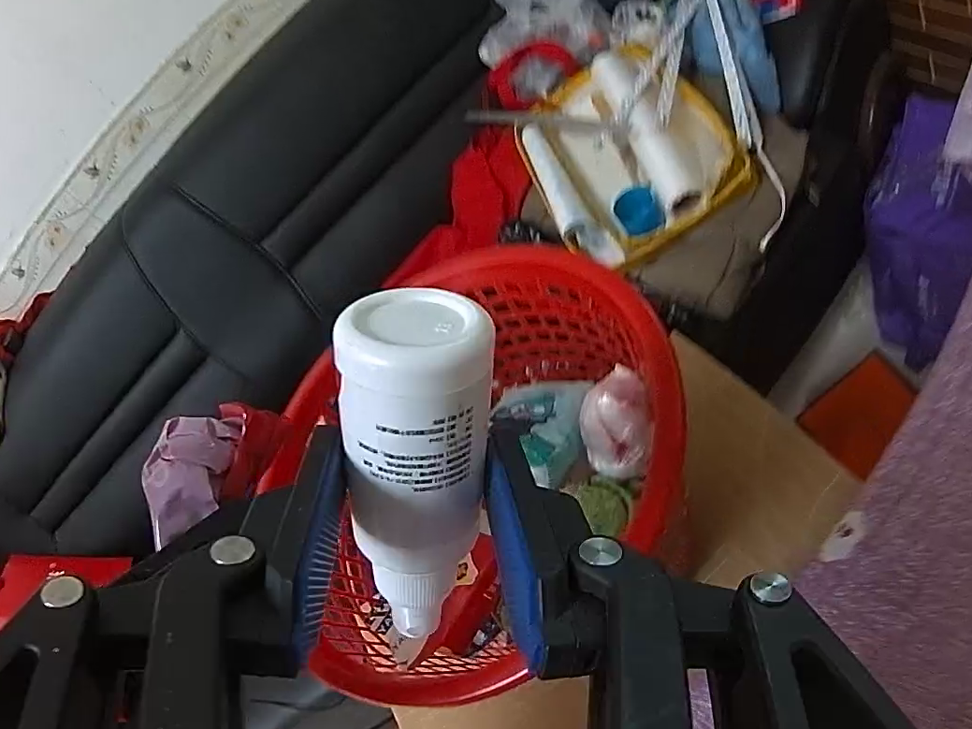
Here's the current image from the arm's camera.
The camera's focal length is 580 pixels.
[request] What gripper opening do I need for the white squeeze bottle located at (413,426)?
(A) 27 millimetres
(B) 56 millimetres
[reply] (A) 27 millimetres
